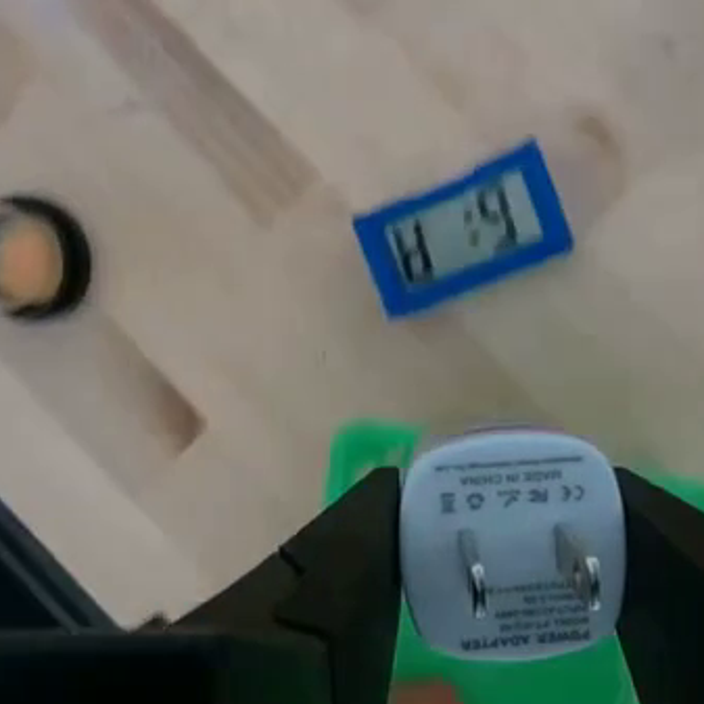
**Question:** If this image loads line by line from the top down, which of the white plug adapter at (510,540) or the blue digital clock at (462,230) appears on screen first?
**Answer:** the blue digital clock

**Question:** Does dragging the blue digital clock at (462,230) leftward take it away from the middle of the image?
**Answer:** no

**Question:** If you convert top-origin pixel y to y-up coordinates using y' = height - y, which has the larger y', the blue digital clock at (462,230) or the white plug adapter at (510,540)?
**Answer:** the blue digital clock

